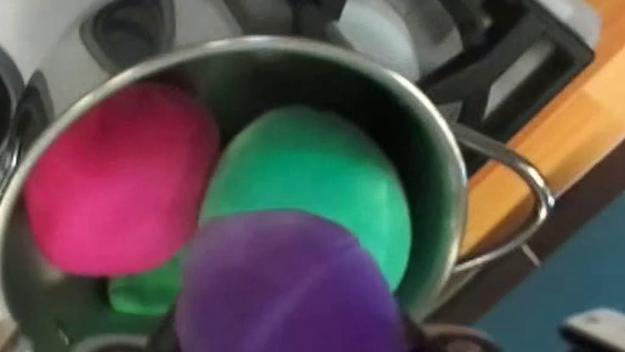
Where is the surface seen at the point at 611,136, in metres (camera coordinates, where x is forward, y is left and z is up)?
(0.362, -0.108, 0.014)

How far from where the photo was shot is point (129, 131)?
9.46 inches

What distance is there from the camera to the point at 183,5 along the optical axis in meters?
0.248

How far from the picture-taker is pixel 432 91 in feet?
0.986

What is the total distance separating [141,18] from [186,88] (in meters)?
0.024

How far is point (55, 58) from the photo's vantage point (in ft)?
0.851

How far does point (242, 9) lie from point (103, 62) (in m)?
0.040

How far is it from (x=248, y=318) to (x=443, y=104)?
0.607 ft

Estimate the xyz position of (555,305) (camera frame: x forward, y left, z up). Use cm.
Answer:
(32.6, -8.1, -4.5)

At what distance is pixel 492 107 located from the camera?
0.319 meters

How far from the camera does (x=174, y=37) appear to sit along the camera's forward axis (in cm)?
23.3

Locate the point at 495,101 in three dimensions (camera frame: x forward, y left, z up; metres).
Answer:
(0.318, -0.059, 0.025)

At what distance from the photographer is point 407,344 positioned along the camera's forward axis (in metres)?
0.136

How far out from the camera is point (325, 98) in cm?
26.6

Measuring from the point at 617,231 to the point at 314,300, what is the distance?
0.674 feet

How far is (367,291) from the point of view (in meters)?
0.143
